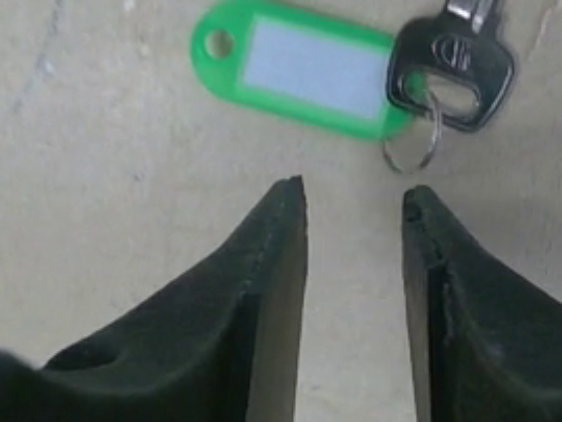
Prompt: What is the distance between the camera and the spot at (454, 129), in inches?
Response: about 6.5 in

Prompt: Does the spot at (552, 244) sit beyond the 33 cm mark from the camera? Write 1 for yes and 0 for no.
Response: 0

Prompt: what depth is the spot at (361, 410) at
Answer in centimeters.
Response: about 18.6 cm

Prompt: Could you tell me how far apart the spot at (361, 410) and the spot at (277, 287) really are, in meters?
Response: about 0.078 m

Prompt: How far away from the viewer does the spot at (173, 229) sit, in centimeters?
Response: about 18.8 cm

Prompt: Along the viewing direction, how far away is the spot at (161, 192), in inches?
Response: about 7.3 in

